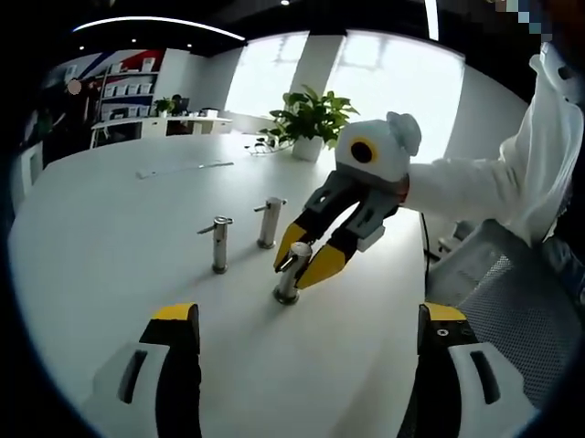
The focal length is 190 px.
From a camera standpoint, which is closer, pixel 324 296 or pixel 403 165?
pixel 403 165

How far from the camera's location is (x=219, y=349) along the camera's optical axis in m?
0.12

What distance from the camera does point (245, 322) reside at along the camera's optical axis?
0.15m

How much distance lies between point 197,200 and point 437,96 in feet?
8.79

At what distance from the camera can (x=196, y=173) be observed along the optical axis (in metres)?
0.41

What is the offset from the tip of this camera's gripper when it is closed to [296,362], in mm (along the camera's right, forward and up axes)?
(-10, 14, -57)

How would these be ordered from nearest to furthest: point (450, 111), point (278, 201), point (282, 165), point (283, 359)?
point (283, 359) < point (278, 201) < point (282, 165) < point (450, 111)

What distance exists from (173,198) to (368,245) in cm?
32.1

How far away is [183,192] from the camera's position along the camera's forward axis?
0.31m

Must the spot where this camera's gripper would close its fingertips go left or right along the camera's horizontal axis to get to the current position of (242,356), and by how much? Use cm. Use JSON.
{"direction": "left", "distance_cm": 5.3}

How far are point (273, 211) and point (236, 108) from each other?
162.66 inches

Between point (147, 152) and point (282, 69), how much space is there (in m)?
3.21

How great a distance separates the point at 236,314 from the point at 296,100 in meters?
0.85

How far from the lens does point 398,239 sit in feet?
1.29

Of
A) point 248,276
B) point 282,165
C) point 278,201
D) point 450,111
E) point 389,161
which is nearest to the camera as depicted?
point 389,161

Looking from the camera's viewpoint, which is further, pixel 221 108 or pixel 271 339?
pixel 221 108

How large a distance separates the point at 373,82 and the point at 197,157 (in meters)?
2.50

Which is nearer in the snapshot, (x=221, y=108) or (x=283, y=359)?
(x=283, y=359)

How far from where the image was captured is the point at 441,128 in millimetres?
1685

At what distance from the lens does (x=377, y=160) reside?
0.531 feet

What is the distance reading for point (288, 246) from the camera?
0.18m

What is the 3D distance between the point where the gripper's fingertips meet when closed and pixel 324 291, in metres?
0.10

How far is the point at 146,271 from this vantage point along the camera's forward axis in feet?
0.49

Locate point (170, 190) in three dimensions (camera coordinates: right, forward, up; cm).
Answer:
(-26.0, 30.7, 6.4)

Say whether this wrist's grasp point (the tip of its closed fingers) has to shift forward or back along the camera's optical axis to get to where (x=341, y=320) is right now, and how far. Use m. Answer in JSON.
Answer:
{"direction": "forward", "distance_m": 0.065}

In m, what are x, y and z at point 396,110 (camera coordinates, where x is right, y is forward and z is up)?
(1.140, 1.922, 1.400)

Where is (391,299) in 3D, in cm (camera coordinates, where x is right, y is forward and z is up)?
(11.5, 22.4, -10.1)
